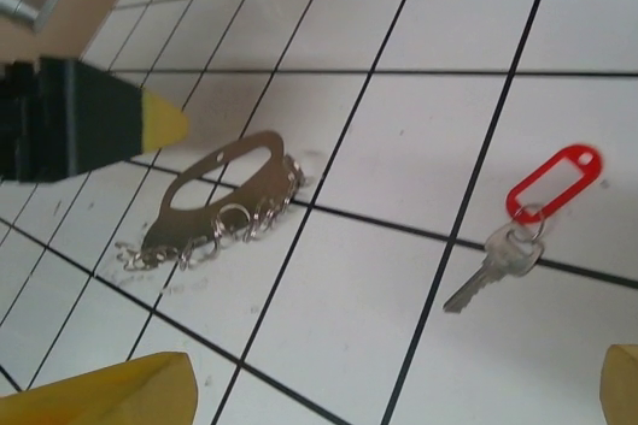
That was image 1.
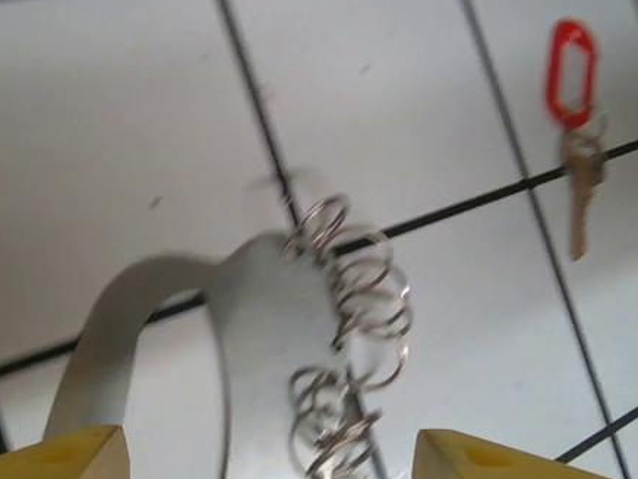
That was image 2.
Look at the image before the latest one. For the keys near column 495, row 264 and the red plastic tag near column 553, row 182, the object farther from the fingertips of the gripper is the red plastic tag.
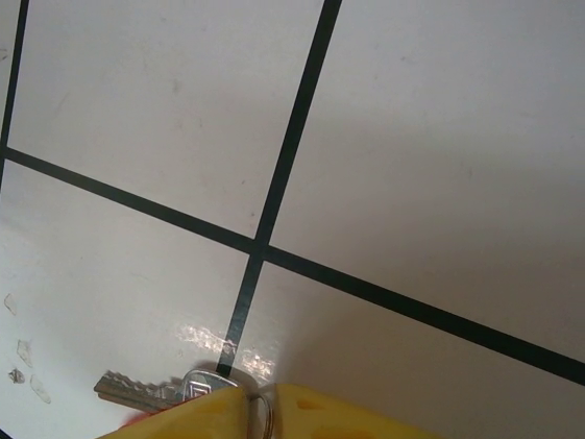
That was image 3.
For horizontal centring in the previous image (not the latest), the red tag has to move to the left.
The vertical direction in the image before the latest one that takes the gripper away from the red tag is down.
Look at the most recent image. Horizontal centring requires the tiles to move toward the right.
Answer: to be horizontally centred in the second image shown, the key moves left.
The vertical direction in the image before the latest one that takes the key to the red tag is up.
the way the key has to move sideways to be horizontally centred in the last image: right.
